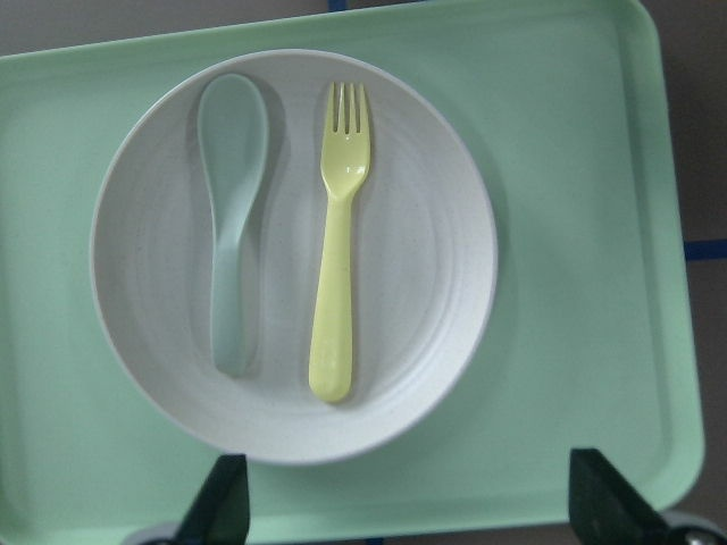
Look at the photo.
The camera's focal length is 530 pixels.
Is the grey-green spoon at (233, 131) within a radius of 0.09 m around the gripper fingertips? no
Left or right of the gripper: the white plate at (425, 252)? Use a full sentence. The white plate at (425, 252) is positioned to the gripper's right.
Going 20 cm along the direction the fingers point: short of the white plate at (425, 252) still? no
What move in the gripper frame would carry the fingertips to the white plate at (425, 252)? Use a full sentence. In the end effector's own frame, reaching the white plate at (425, 252) takes a move of 0.018 m right, 0.057 m up and 0.119 m forward.
